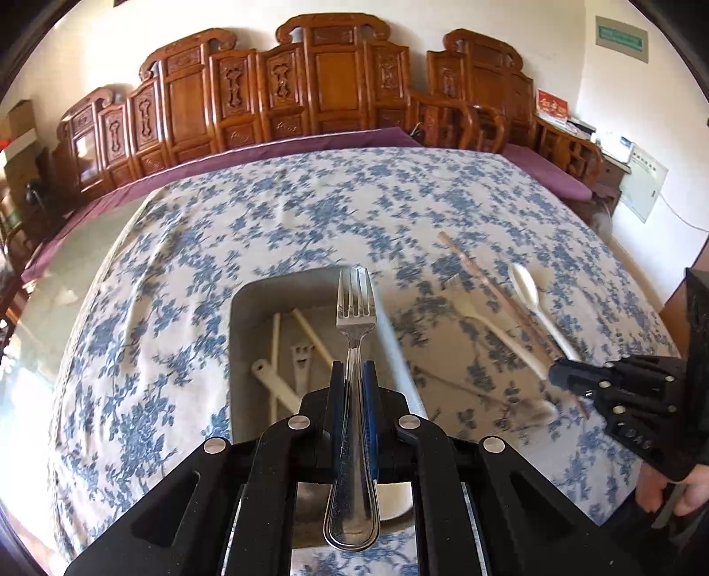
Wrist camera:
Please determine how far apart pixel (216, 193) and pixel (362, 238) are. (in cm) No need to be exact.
approximately 34 cm
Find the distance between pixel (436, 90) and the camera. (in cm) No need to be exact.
approximately 100 cm
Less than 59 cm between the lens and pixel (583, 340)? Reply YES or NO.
YES
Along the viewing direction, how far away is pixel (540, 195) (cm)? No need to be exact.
approximately 49 cm
